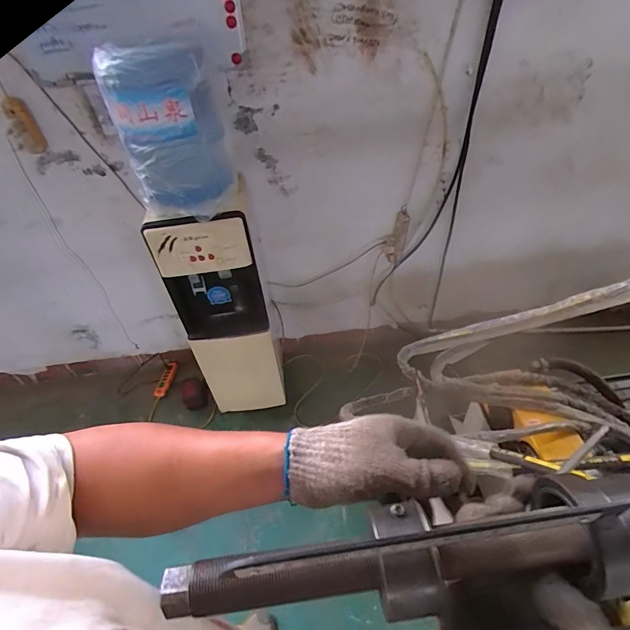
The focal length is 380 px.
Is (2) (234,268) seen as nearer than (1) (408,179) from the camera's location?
Yes

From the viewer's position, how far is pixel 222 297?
1.371m

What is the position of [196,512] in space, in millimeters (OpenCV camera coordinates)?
(-109, 181, 352)

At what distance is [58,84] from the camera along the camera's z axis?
111.2 cm

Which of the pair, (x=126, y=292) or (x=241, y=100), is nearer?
(x=241, y=100)

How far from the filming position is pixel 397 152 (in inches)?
52.55

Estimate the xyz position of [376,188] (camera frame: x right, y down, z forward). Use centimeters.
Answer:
(22.5, -46.5, 141.5)

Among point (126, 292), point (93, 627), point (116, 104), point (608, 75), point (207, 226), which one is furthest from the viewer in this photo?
point (126, 292)

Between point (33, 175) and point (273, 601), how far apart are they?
1496 mm

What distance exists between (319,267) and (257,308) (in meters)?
0.341

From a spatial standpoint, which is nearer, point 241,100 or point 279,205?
point 241,100

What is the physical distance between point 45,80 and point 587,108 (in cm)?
173.1

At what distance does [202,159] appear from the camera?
1.003 meters

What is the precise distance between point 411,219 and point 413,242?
0.113 meters

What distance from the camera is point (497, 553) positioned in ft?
0.811

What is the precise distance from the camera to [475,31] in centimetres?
109.4

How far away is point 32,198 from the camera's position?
1.298 m

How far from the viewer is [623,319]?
1988mm

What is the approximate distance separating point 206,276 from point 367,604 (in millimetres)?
1190

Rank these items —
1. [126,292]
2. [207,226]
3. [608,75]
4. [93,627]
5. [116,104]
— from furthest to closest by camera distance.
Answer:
[126,292] > [608,75] > [207,226] > [116,104] > [93,627]

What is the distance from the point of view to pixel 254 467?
32.7 centimetres

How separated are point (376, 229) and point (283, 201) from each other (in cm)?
38.0

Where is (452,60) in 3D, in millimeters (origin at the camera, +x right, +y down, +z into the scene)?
(408, -756, 1142)
